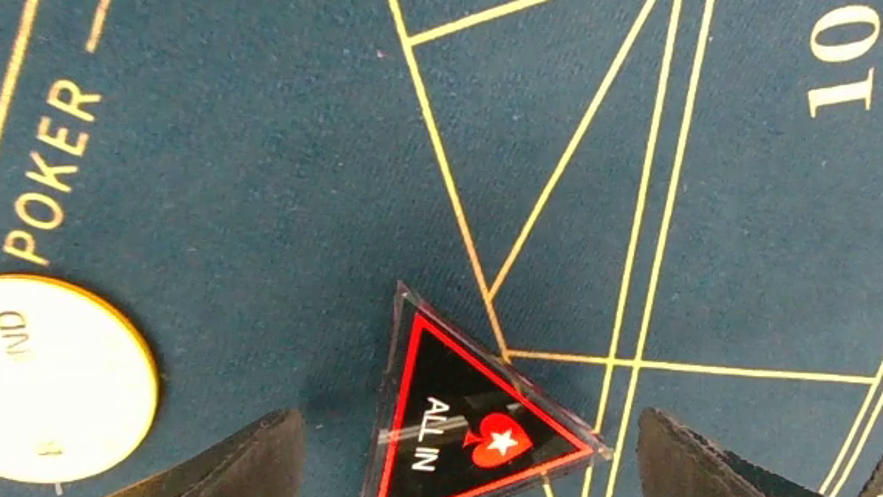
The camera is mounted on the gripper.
Q: Estimate the distance from the fingertips to the white chip @ 27,372. Tell me briefly.
A: About 95 millimeters from the white chip @ 27,372.
